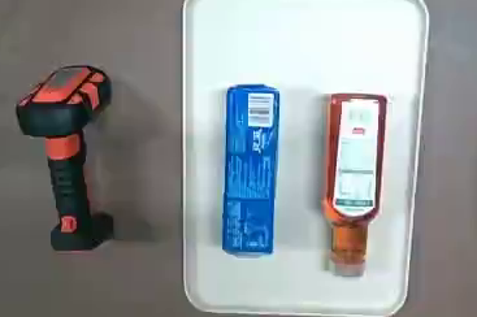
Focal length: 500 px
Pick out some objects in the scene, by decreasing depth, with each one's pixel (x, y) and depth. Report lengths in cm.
1. blue box: [252, 111]; 50.9 cm
2. brown bottle: [356, 124]; 50.7 cm
3. orange black power drill: [57, 109]; 47.8 cm

